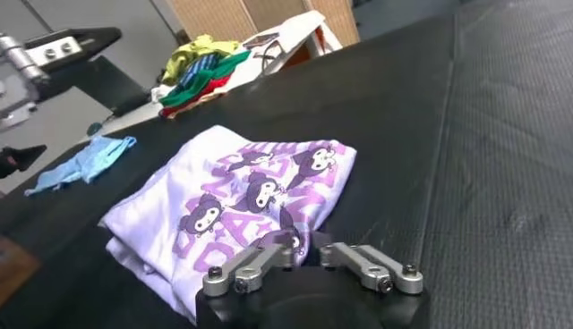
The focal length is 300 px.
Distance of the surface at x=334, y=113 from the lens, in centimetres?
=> 38.3
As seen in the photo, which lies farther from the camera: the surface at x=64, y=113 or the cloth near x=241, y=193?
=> surface at x=64, y=113
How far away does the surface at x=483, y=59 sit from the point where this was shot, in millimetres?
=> 311
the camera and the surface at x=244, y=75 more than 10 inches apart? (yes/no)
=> Yes.
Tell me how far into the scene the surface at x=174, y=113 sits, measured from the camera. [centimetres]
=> 85.7
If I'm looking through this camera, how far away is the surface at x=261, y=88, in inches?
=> 24.5
